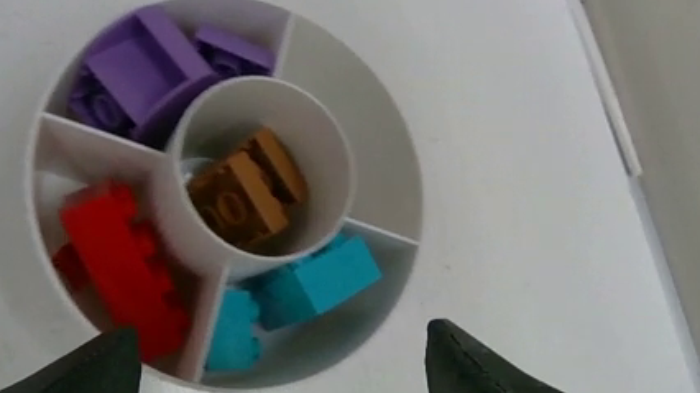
(1) Which side edge, right or left, would the red brick located at (122, 267) leave the frame through if it took the longest horizontal path out?
Solution: Right.
(2) To push the red brick located at (122, 267) away from the gripper, which side of it should your hand go on, right or left, as seen from the camera?
Solution: Right.
